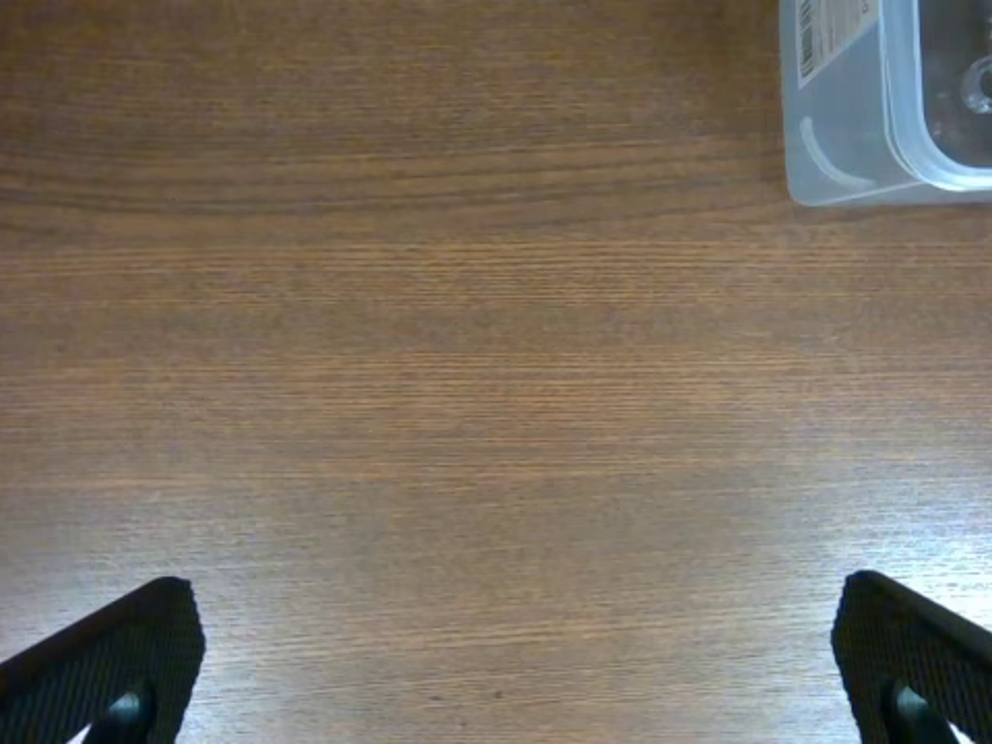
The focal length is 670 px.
1. if the hand moves 0.095 meters straight ahead, does it still fall short of the container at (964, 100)
(Y/N)
Y
2. For the next grasp on the container, shift left or shift right?
right
3. As seen by the hand camera, should the hand move up or down to line up on the container?
up
